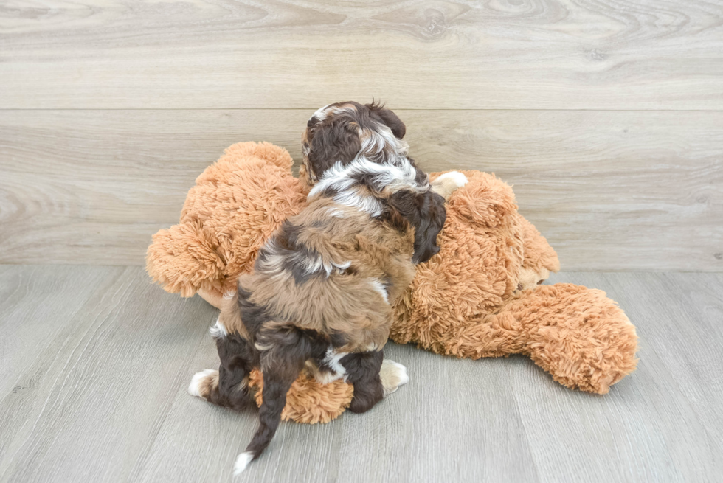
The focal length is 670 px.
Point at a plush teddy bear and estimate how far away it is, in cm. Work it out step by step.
Pixel: (438, 293)
Endpoints: (161, 231), (634, 334)
Size in the image = √((634 - 161)² + (334 - 231)²) = 484 px
True size ≈ 46.6 cm
Distance from the camera = focal length × true size / size in the image = 670 × 46.6 / 484 = 64.5 cm
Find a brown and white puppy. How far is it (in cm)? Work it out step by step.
Pixel: (326, 291)
Endpoints: (235, 473), (414, 169)
Size in the image = √((414 - 235)² + (473 - 169)²) = 353 px
True size ≈ 29.8 cm
Distance from the camera = focal length × true size / size in the image = 670 × 29.8 / 353 = 56.6 cm
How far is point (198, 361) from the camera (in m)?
0.67
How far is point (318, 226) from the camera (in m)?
0.57
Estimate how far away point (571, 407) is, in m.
0.60
